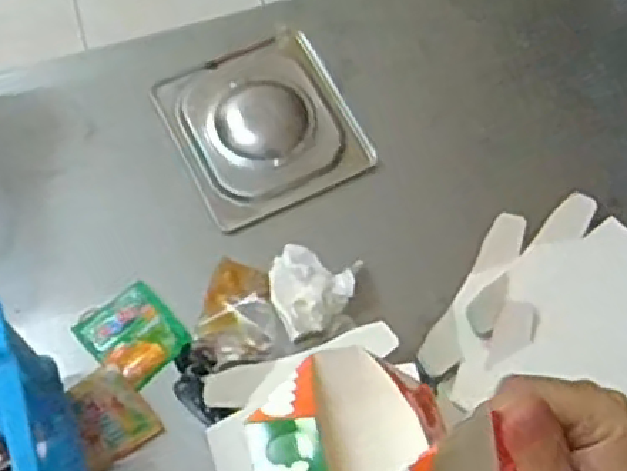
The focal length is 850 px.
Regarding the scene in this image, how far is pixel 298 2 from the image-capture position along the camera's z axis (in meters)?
0.891

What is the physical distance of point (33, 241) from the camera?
0.787 metres

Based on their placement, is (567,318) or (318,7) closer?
(567,318)

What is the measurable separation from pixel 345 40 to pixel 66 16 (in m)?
1.155

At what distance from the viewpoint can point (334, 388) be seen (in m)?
0.436

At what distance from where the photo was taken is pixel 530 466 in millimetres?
325

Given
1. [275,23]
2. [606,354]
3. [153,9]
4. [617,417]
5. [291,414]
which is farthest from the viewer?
[153,9]

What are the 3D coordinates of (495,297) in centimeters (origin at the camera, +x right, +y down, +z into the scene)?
(15.4, 5.3, 71.5)

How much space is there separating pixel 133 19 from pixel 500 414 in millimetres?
1827

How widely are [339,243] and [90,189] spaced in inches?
9.52

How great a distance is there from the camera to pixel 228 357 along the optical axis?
0.717m

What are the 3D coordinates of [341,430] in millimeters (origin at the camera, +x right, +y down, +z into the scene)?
(14, 99, 430)

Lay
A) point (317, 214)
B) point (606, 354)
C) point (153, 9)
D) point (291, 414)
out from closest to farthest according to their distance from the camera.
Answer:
point (291, 414), point (606, 354), point (317, 214), point (153, 9)

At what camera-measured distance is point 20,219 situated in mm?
793

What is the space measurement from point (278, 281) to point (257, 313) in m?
0.033

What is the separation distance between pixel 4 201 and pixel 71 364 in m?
0.175

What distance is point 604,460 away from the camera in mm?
349

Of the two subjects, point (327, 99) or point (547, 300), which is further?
point (327, 99)

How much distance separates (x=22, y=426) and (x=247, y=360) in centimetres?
21.8

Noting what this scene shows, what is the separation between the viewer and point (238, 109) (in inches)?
32.00

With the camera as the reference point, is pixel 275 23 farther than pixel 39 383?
Yes

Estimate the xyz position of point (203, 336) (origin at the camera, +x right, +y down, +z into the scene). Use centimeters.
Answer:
(-9.5, 8.6, 73.1)

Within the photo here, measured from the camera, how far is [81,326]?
0.723m
